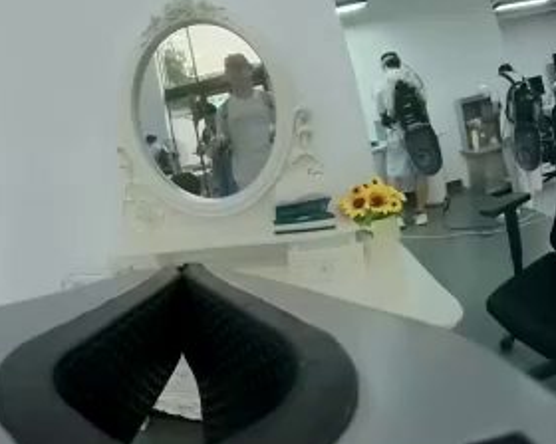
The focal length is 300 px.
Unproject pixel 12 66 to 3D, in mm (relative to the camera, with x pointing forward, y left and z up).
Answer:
(798, 1078, 585)

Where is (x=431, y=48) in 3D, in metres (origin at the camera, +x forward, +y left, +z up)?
(3.292, -2.017, 1.930)

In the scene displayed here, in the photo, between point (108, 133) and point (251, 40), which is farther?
point (108, 133)

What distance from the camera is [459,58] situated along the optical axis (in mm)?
3297

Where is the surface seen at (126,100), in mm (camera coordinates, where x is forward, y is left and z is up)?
(814, 476, 374)

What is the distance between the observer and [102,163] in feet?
2.954

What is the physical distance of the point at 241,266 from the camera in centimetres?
90.1

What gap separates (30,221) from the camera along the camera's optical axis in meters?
0.989

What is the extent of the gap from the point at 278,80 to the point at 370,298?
1.956 ft

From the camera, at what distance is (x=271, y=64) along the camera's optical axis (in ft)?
2.591

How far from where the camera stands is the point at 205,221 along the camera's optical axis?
931 mm

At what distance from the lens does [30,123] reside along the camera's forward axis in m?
0.868

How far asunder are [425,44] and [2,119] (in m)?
4.242

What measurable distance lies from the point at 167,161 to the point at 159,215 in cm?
17.7

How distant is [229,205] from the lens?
910mm

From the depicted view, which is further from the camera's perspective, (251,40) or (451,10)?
(451,10)

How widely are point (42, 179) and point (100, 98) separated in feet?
1.399

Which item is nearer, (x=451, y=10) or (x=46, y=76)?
(x=46, y=76)

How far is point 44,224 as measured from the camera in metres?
0.987

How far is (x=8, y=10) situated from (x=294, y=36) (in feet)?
4.108

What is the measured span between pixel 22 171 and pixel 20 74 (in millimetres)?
420
